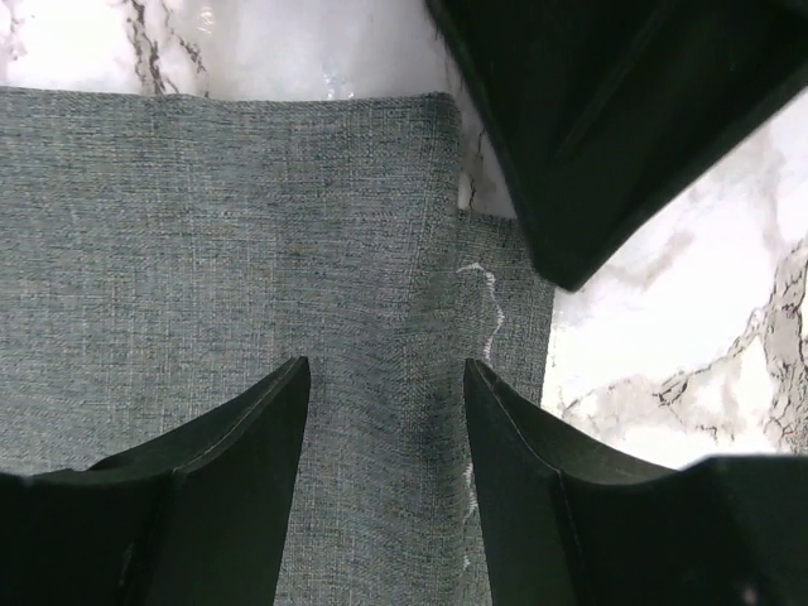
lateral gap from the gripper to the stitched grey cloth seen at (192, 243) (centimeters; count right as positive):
-6.5
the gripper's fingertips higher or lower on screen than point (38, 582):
higher
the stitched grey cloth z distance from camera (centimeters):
16.3
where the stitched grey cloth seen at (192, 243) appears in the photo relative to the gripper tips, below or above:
above
